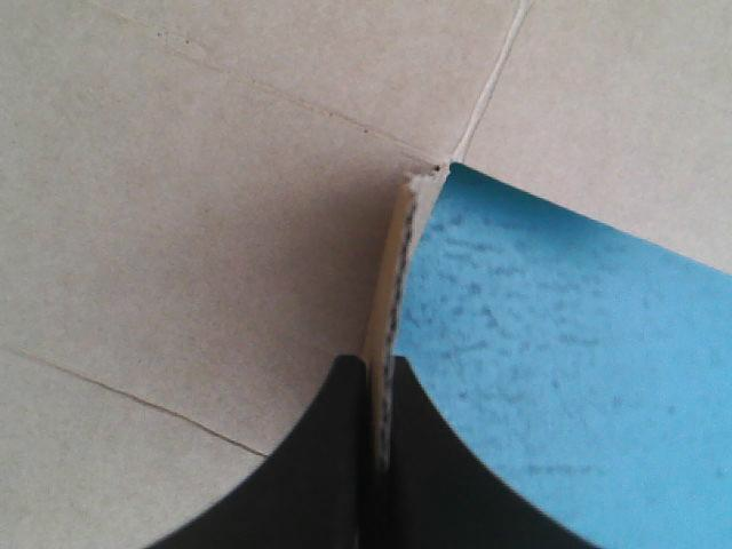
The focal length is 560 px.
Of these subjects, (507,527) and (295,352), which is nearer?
(507,527)

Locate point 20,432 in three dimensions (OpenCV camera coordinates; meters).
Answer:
(-0.114, 0.061, 0.188)

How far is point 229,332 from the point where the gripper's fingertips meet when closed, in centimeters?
8.7

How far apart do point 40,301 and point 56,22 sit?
3.54 inches

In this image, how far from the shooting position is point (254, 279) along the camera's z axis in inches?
7.59

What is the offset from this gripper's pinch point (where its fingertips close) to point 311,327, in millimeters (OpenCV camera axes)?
(-20, -4, 74)

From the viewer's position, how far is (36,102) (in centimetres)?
18.2

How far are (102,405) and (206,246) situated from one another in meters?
0.064

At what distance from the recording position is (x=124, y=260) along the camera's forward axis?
0.622 feet

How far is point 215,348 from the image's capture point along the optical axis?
19.5cm

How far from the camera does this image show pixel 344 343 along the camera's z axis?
0.647 feet

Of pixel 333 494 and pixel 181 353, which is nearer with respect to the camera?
pixel 333 494

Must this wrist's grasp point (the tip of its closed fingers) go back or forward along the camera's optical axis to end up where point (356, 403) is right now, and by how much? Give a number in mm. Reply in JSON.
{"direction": "back", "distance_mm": 26}

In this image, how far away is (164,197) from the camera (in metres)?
0.189

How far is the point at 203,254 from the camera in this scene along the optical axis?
0.626 feet

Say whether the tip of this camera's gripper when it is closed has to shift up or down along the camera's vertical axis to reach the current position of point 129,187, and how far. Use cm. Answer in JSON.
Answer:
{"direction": "up", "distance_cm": 5.2}

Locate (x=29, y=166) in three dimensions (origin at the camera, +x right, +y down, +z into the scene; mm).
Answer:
(-108, -26, 184)

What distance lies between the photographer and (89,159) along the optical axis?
0.186m

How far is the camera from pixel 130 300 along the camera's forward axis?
0.191 meters

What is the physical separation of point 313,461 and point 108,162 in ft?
0.474

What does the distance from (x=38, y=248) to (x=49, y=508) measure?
0.286ft

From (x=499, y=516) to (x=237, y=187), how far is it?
0.476 ft

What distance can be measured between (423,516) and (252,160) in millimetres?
143

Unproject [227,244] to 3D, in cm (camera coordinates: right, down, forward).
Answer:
(-4.6, -0.1, 19.0)
